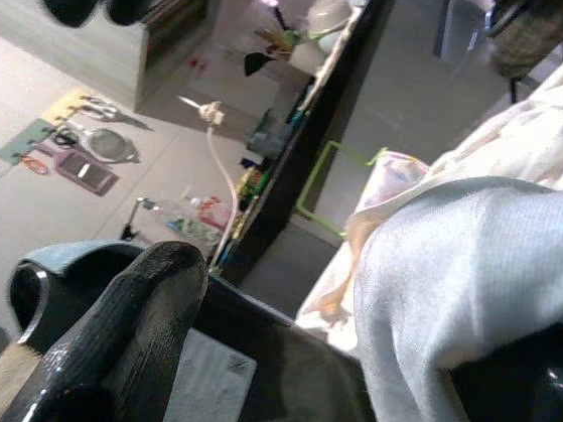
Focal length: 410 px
(1) does the camera sit more than 1500 millimeters from the spot at pixel 327,90
Write 1 for yes and 0 for no.
Solution: 0
(2) If I'm looking through this camera, how far away is the spot at pixel 455,339?
Solution: approx. 64 millimeters
(3) How far from the spot at pixel 455,339 is the spot at pixel 105,249?
Solution: approx. 226 millimeters
(4) Distance of the spot at pixel 500,168 from the lens?
Solution: approx. 261 millimeters
(5) Tell me how far it is between the spot at pixel 487,66 and the spot at pixel 368,327.
Solution: approx. 1258 millimeters
(6) Give me the depth of the spot at pixel 368,327.
Solution: approx. 95 millimeters
(7) Could you figure out which of the spot at pixel 487,66 and the spot at pixel 288,44 is farther away?
Solution: the spot at pixel 288,44
(8) From the spot at pixel 500,168, how far is the spot at pixel 327,90?
Solution: approx. 601 millimeters
